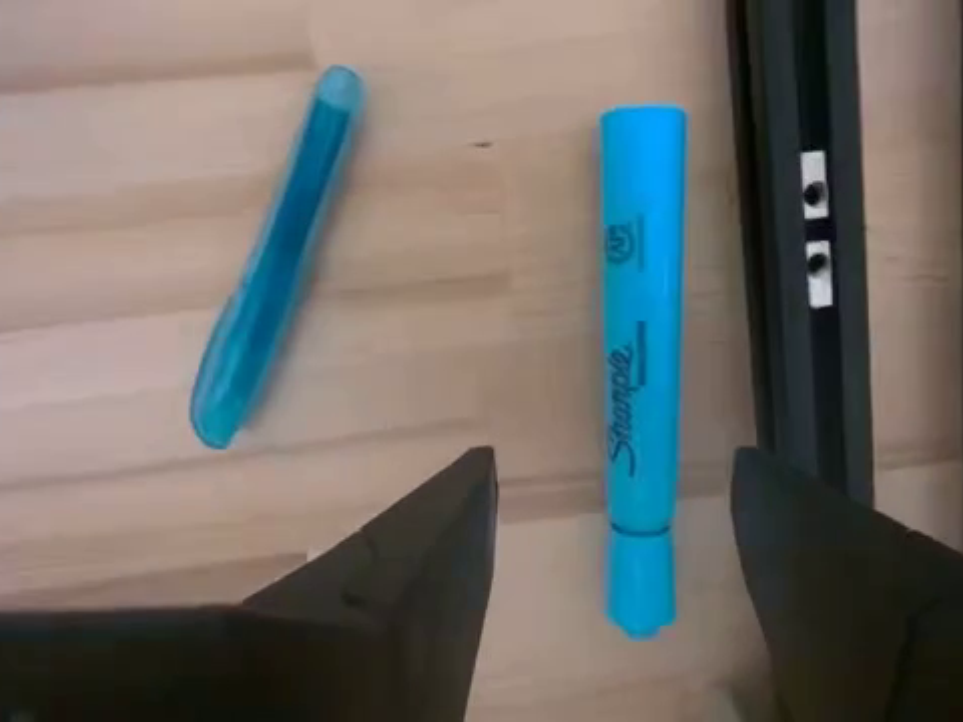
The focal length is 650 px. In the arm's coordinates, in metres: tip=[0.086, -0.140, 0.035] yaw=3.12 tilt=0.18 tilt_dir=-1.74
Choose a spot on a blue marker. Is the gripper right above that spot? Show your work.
Blue marker: at (640, 131)
Going straight down, the gripper lands at: (598, 413)
Error right in the picture ≈ 0.008 m
Error up in the picture ≈ 0.061 m
Picture right, in the arm's axes = (cos(yaw), sin(yaw)) = (cos(3.12), sin(3.12)) = (-1.000, 0.022)
Picture up, in the arm's axes = (-sin(yaw), cos(yaw)) = (-0.022, -1.000)
Move = error right * picture right + error up * picture up = 0.008 * (-1.000, 0.022) + 0.061 * (-0.022, -1.000) = (-0.009, -0.061) m
Goal = tip + move = (0.086, -0.140) + (-0.009, -0.061) = (0.077, -0.201) m
Length of the move = sqrt((-0.009)^2 + (-0.061)^2) = 0.062 m
Lined up (within 0.02 m)? 0.062 >= 0.02, so no
